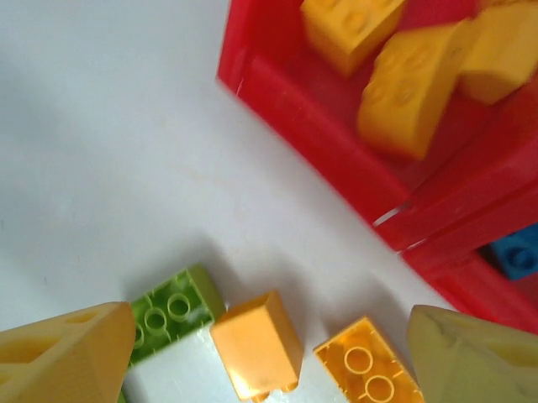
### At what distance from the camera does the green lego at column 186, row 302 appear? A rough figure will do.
~18 centimetres

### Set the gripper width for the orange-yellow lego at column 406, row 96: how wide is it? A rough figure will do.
~4 centimetres

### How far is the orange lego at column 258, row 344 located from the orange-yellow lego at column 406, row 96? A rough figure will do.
~13 centimetres

